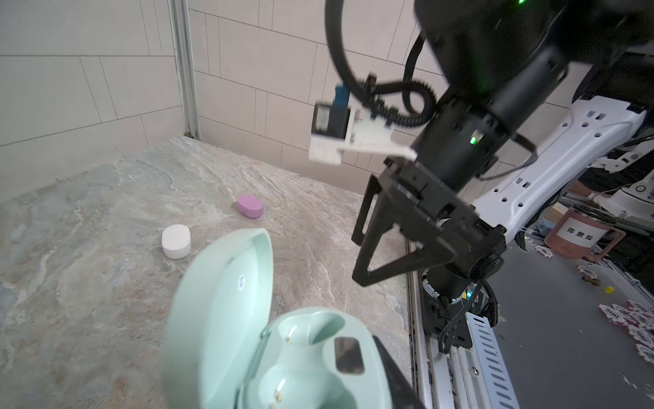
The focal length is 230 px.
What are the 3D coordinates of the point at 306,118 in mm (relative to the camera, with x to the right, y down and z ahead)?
(-29, -264, 658)

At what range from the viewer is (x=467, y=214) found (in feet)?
0.53

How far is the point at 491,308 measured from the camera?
41.7cm

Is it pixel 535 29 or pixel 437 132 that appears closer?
pixel 535 29

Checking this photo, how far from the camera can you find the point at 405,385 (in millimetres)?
65

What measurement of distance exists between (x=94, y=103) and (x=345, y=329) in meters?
0.70

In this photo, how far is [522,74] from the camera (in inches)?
6.08

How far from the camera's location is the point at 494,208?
324 mm

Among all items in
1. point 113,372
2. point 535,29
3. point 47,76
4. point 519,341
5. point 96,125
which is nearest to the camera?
point 535,29

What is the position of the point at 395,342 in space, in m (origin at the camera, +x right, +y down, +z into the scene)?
(0.119, 0.175, 0.340)

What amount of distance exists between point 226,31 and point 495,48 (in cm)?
69.1

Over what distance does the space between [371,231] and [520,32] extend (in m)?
0.13

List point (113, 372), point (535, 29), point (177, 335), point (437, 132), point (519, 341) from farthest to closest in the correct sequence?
point (519, 341) → point (113, 372) → point (437, 132) → point (535, 29) → point (177, 335)

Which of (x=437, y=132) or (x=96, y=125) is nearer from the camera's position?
(x=437, y=132)

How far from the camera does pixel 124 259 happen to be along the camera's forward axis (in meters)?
0.36

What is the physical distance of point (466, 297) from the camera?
1.410 feet

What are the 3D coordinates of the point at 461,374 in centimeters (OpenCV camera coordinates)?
(20.4, 20.5, 31.8)

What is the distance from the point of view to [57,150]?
464 mm

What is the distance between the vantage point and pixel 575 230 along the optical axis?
573 millimetres

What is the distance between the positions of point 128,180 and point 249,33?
1.463 ft

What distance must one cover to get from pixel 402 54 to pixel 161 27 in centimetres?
60.2

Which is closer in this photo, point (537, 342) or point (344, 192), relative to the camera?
point (537, 342)

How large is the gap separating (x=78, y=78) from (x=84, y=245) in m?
0.34
